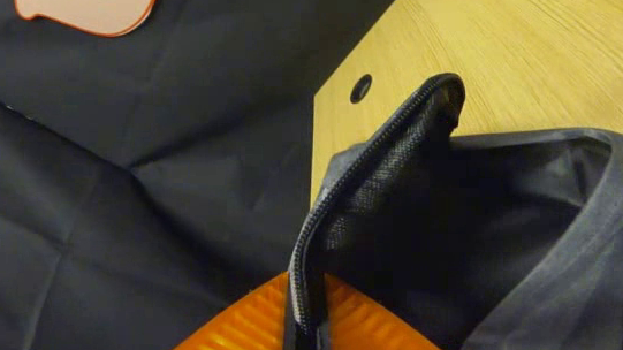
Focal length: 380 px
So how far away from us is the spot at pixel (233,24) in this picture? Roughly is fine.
0.62 metres
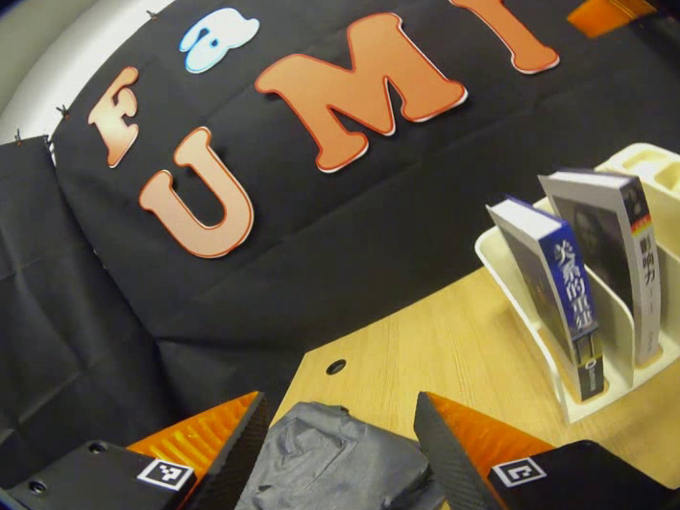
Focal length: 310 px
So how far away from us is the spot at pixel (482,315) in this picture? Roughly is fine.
0.54 metres
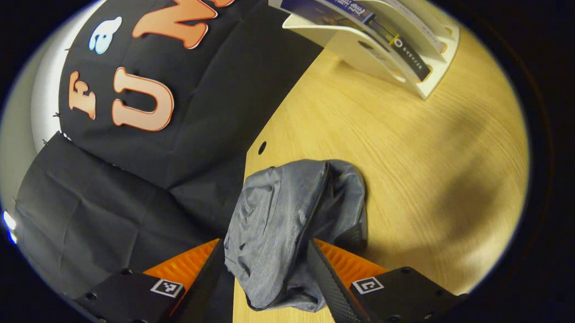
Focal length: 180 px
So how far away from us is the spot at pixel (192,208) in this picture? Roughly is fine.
0.86 metres
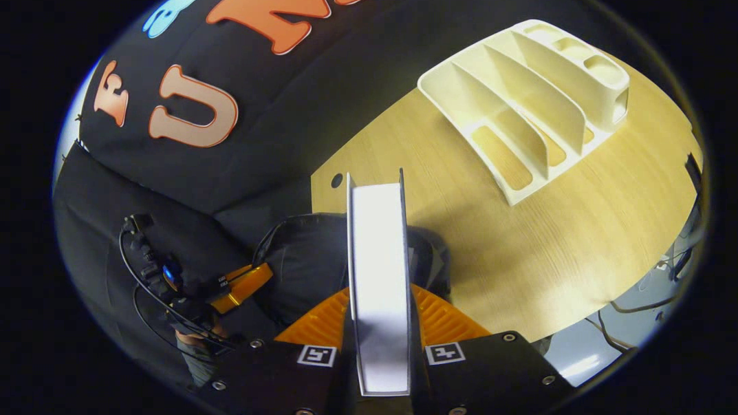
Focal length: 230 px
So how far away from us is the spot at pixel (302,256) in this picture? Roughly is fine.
0.31 metres
